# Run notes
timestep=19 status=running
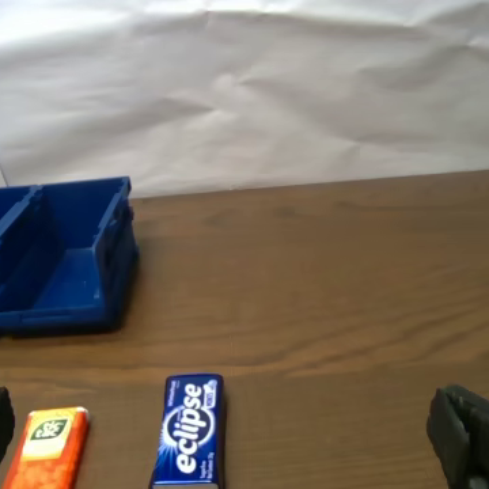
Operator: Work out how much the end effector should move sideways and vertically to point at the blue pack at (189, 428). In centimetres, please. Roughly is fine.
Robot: 2 centimeters to the left, 14 centimeters down
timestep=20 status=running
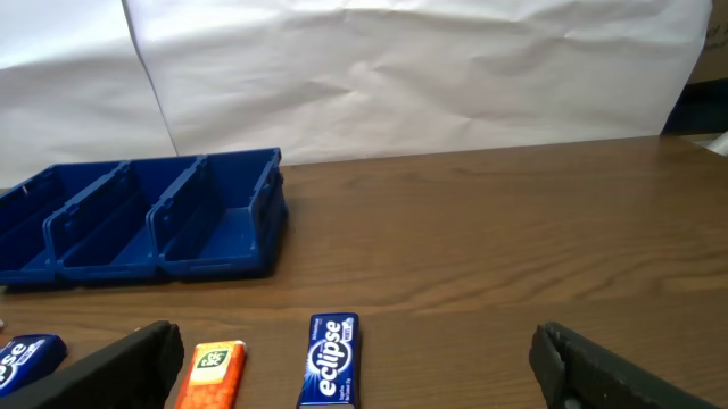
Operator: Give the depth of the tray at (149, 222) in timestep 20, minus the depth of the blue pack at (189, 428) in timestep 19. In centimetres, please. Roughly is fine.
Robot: 8 centimeters
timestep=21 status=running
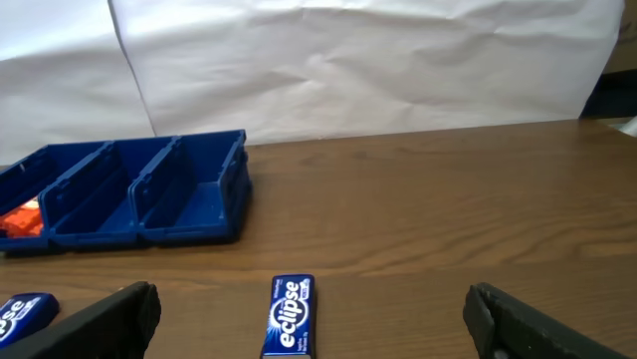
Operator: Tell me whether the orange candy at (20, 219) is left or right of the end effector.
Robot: left
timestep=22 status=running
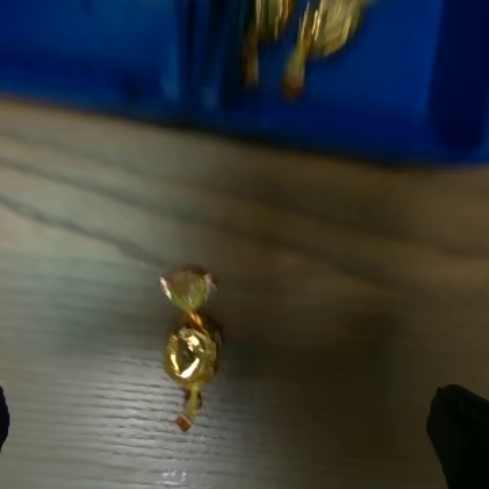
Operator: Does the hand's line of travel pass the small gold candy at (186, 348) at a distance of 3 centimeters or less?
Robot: no
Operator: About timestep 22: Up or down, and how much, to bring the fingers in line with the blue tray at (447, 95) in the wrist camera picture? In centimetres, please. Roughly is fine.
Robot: 5 centimeters up
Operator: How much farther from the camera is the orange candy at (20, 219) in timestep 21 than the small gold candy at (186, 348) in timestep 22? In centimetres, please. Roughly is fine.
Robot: 21 centimeters
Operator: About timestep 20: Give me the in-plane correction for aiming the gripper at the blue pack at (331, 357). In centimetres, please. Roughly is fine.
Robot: 2 centimeters to the left, 14 centimeters down
